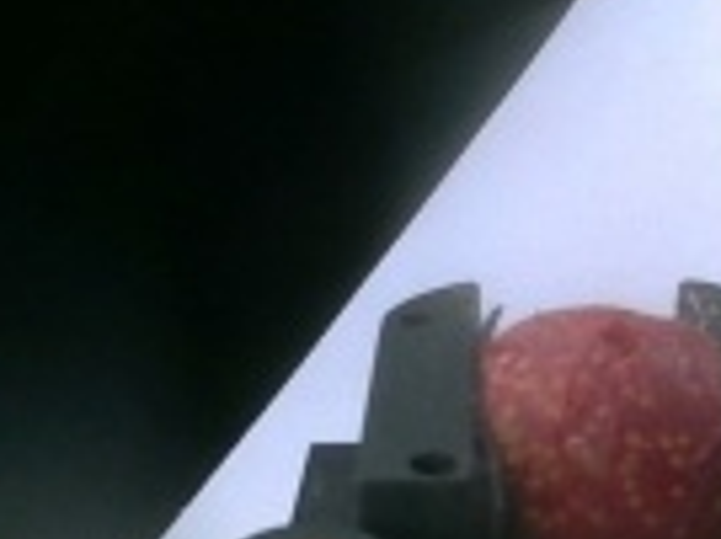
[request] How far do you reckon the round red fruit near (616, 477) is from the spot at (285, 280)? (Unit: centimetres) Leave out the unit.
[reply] 111.8
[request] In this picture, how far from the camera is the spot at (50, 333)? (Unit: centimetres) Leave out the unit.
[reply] 112.3
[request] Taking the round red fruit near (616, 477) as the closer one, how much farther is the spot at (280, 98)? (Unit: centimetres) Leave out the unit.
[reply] 113.2
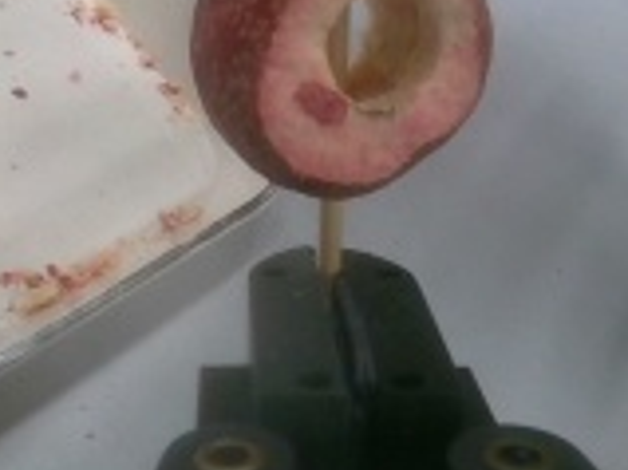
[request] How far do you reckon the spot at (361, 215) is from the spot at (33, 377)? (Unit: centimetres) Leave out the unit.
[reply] 9.3
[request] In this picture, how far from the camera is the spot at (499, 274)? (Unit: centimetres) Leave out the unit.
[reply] 22.2
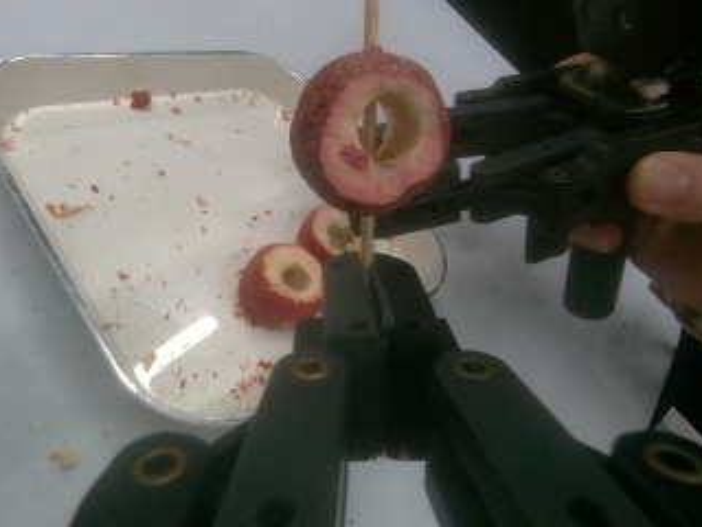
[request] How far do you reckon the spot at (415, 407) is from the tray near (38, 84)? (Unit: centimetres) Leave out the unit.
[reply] 17.7
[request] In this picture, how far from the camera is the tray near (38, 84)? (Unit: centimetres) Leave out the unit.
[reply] 16.6
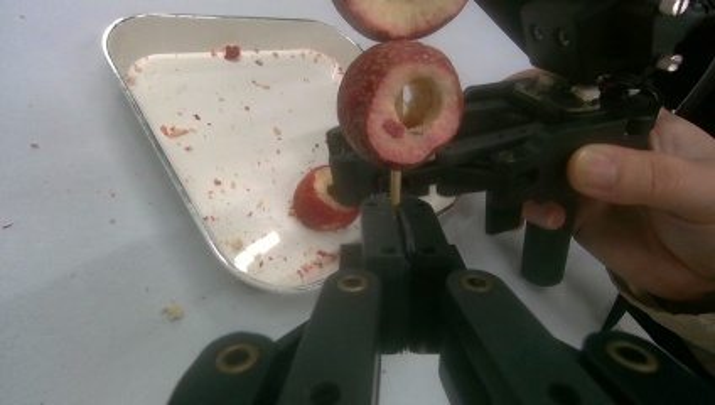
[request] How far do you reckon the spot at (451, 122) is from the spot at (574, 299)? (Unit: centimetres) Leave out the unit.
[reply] 21.9
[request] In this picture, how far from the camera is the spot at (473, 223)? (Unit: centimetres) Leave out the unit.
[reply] 23.0
